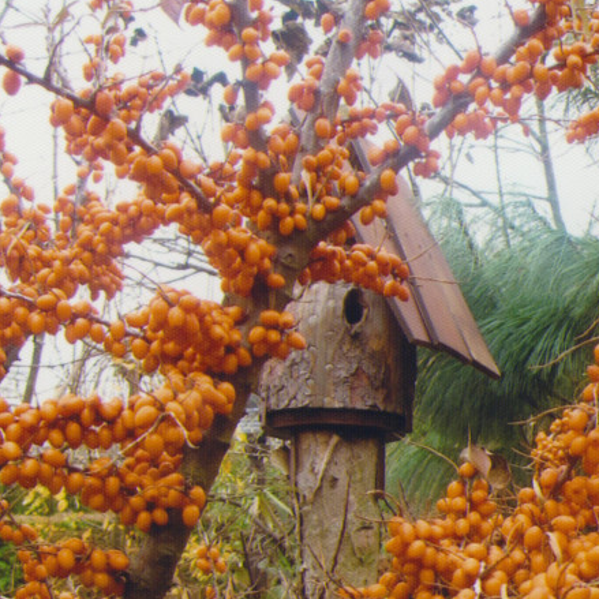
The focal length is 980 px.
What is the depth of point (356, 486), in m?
1.175
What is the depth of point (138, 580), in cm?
73.8
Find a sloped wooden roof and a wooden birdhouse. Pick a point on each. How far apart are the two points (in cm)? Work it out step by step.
Sloped wooden roof: pixel (426, 284), depth ≈ 120.0 cm
Wooden birdhouse: pixel (373, 339), depth ≈ 117.9 cm
Offset across the image ≈ 9.4 cm
Depth offset = 120.0 − 117.9 = 2.1 cm
Total distance = √(offset across the image² + depth offset²) = √(9.4² + 2.1²) = 9.6 cm
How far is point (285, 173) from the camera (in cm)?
77.5
